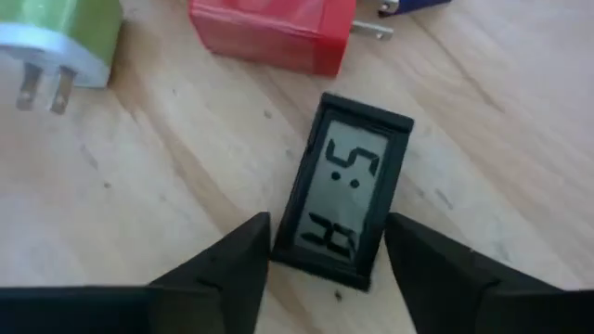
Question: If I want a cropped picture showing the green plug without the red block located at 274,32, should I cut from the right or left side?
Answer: right

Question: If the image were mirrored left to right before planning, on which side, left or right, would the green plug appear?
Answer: right

